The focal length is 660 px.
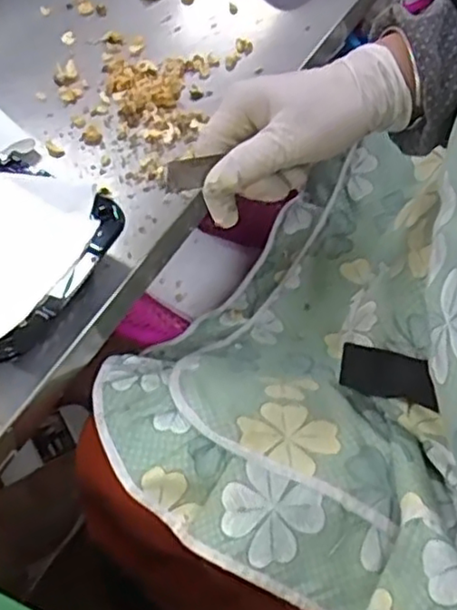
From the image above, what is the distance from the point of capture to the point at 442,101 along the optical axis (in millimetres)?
383

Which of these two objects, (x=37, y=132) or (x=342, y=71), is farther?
(x=37, y=132)

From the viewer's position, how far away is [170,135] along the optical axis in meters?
0.508

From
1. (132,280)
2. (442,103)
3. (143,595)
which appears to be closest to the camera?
(442,103)

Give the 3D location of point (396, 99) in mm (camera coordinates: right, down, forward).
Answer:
(100, -122, 386)

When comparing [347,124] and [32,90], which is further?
[32,90]

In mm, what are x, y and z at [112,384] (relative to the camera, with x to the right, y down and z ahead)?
(-79, 53, 456)

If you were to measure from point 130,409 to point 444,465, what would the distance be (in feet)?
0.657

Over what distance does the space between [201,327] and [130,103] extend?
0.206m

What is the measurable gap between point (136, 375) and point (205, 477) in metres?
0.087

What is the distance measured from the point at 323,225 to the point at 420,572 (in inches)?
14.79

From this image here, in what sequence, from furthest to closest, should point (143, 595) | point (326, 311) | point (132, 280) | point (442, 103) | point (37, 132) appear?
point (143, 595) → point (326, 311) → point (37, 132) → point (132, 280) → point (442, 103)

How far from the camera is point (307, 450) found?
1.402ft

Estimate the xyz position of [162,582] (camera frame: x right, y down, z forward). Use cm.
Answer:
(-7.4, 31.2, 77.6)

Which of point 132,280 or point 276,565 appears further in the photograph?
point 132,280

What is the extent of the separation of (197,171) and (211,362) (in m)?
0.174

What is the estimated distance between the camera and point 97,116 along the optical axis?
0.523m

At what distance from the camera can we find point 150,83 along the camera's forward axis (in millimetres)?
536

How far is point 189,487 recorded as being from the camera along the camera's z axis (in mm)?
419

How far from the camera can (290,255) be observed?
2.186 feet

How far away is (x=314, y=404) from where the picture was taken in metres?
0.466

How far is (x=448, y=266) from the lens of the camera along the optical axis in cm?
29.5

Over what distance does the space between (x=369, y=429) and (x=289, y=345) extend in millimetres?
159
